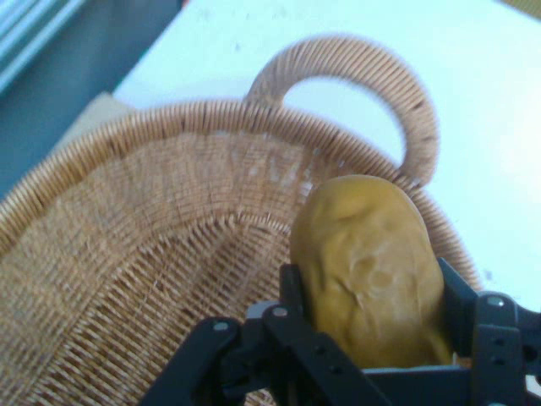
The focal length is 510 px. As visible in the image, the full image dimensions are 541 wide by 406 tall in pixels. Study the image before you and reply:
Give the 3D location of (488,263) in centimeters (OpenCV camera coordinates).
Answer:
(14.2, 4.0, 33.7)

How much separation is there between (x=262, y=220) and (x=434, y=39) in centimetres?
20.4

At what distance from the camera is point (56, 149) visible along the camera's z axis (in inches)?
13.86

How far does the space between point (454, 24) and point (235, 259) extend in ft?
0.841

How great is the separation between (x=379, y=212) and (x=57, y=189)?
19.0 cm

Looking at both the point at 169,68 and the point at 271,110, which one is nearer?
the point at 271,110

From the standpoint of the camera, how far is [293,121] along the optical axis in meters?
0.295

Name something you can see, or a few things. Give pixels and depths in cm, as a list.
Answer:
- potato (372,271): 15.3 cm

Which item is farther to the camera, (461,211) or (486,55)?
(486,55)

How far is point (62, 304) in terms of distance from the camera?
11.86 inches

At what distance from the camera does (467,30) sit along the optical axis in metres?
0.405

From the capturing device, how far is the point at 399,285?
15.3cm

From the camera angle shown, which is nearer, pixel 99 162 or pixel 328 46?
pixel 328 46

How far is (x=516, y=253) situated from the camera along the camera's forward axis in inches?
13.39

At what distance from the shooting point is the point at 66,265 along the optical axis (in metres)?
0.302

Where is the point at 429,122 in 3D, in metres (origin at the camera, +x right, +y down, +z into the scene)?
(0.081, -0.041, 0.261)

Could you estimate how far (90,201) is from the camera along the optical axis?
299mm

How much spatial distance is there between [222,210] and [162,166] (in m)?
0.048
